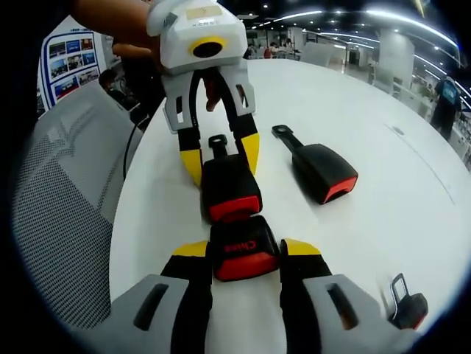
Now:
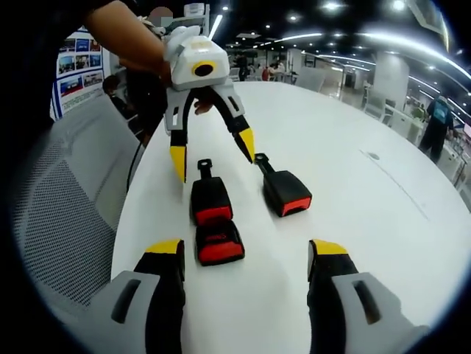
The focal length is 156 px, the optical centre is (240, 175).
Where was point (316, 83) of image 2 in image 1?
[322, 60]
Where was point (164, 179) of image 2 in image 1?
[166, 165]
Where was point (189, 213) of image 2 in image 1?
[201, 207]
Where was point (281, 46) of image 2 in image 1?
[281, 26]
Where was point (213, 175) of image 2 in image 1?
[229, 153]
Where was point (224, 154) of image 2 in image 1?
hidden
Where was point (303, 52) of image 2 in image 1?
[304, 30]
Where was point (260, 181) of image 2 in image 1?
[288, 157]
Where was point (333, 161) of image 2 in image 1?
[362, 135]
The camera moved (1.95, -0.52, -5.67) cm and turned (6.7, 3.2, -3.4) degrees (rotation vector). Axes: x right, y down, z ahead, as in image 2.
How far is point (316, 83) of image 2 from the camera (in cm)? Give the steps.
Match in image 1: (322, 60)
Lens distortion: too large to triangulate
Estimated depth ≈ 129.0 cm
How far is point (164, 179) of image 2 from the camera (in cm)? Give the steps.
Match in image 1: (166, 165)
Lens distortion: too large to triangulate
Estimated depth ≈ 26.9 cm
